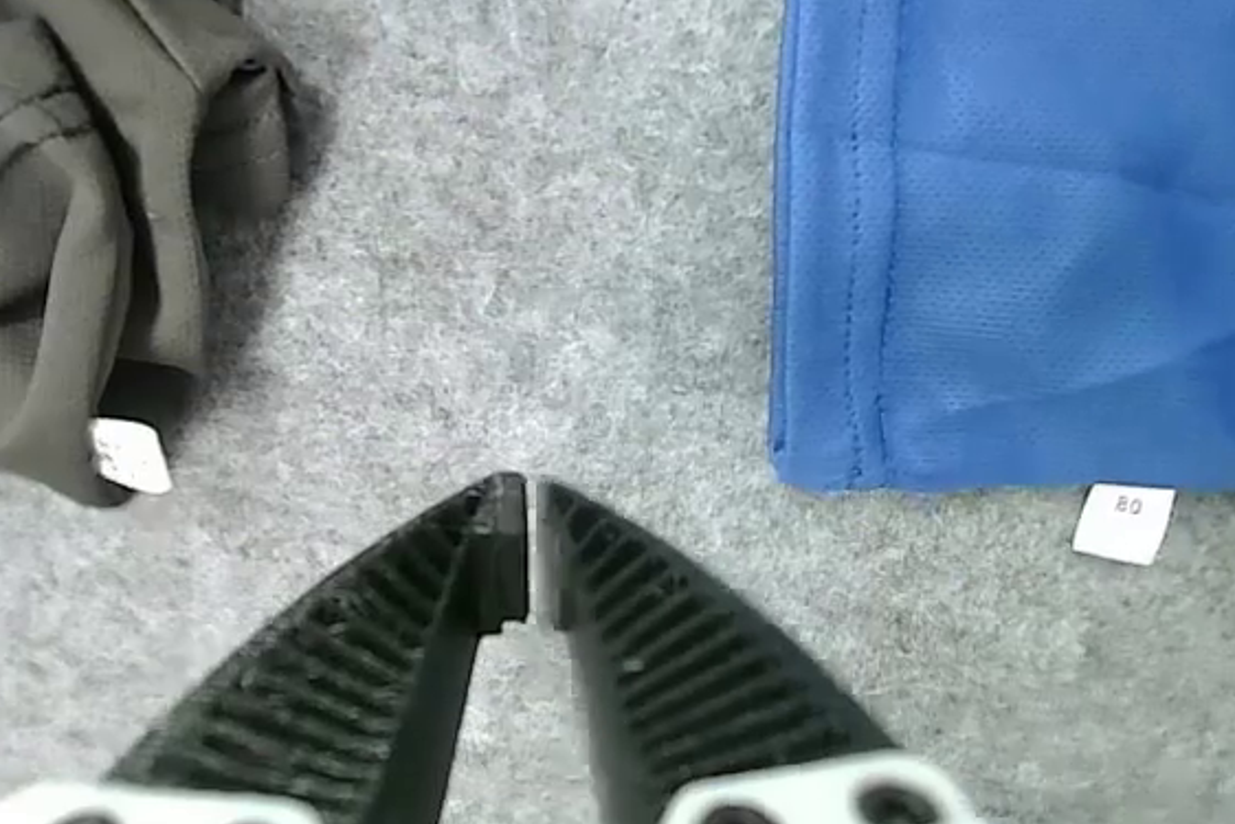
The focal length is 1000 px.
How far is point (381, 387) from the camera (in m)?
0.20
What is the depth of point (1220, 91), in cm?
17.3
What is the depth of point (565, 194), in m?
0.19
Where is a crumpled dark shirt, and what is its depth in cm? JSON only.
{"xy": [42, 190], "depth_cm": 16.7}
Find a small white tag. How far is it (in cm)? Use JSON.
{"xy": [1126, 524], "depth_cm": 18.7}
